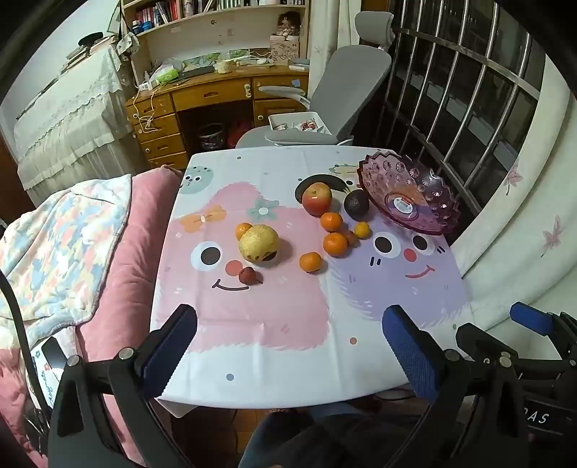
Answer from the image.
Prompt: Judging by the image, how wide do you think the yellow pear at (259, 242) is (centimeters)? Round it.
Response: about 7 cm

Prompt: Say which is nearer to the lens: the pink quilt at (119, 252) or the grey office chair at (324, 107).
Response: the pink quilt

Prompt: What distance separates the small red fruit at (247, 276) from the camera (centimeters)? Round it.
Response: about 37 cm

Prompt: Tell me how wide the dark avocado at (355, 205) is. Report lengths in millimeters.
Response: about 59 mm

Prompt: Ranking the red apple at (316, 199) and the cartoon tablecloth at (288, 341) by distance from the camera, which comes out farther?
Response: the red apple

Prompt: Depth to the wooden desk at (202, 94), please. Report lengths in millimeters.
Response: about 1011 mm

